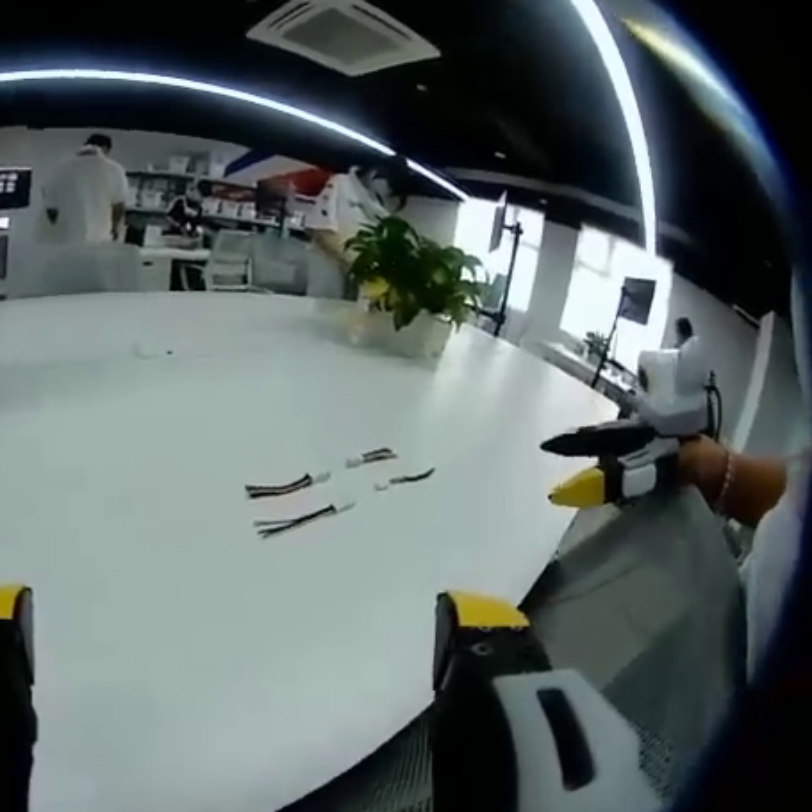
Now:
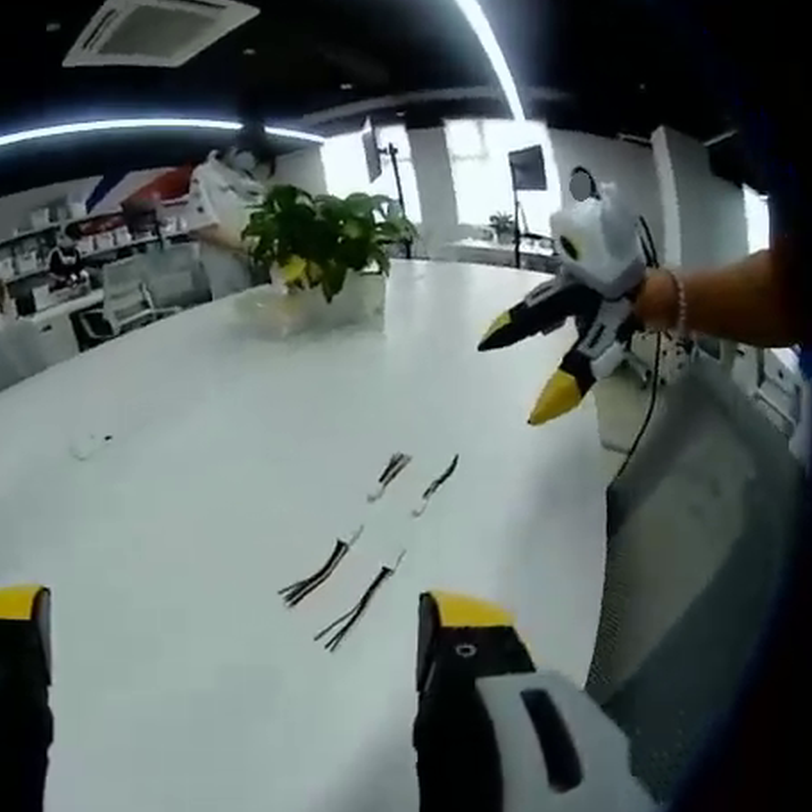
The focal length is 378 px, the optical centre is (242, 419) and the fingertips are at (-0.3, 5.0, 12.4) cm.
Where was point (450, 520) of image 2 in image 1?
[406, 505]
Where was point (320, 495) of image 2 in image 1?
[311, 445]
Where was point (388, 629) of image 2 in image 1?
[317, 544]
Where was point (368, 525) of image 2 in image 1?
[335, 476]
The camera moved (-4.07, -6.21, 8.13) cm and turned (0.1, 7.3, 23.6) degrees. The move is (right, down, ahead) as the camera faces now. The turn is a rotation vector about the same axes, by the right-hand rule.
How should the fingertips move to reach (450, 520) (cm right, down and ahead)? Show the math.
Match in image 1: (406, 505)
Lens distortion: too large to triangulate
Estimated depth ≈ 27.6 cm
Right of the camera ≈ 17.6 cm
Down from the camera ≈ 8.5 cm
From the fingertips = (right, down, depth) - fingertips = (17.6, 8.5, 27.6) - (-0.3, 5.0, 12.4) = (17.9, 3.5, 15.2) cm
Between the fingers? no
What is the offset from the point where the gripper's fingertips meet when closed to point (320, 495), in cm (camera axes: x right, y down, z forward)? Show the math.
Match in image 1: (311, 445)
Lens distortion: small
With the camera's turn undone = (311, 445) rotated by (-0.1, -7.3, -23.6) degrees = (268, 426)
Shift in y = 426 - 495 = -69 px
Pixels from centre = 426 - 419 = 7 px
Depth = (focal length · move down - pixels from centre · move ahead) / shift = (378 · (-6.21) - 7 · 8.13) / (-69) = (-2347.38 - 56.91) / (-69) = -2404.29 / (-69) = 34.8 cm
Right of the camera ≈ 7.4 cm
Down from the camera ≈ 7.2 cm
From the fingertips = (right, down, depth) - fingertips = (7.4, 7.2, 34.8) - (-0.3, 5.0, 12.4) = (7.7, 2.2, 22.4) cm
Between the fingers? no
